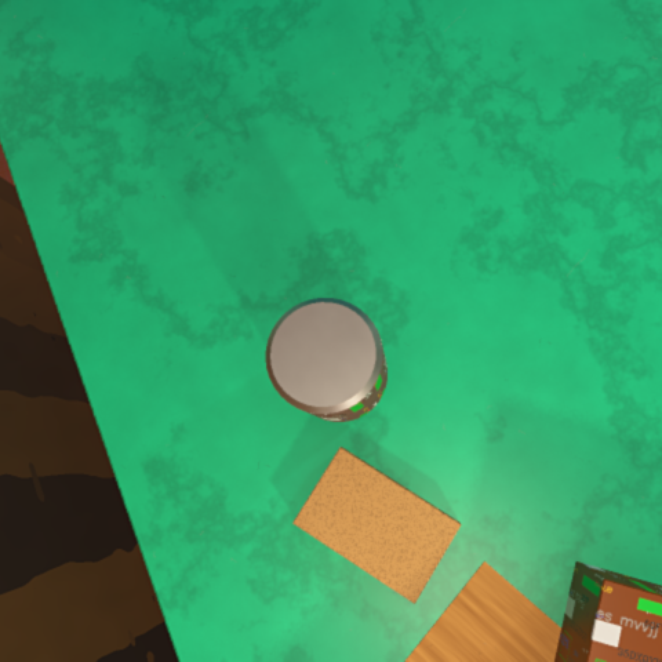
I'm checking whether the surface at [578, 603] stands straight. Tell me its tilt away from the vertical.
0°
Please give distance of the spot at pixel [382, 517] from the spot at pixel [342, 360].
0.138 m
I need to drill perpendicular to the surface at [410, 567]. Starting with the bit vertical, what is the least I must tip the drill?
0°
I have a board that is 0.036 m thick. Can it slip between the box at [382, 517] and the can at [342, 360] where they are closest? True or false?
false
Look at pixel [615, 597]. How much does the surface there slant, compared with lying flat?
0°
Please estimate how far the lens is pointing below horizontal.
78°
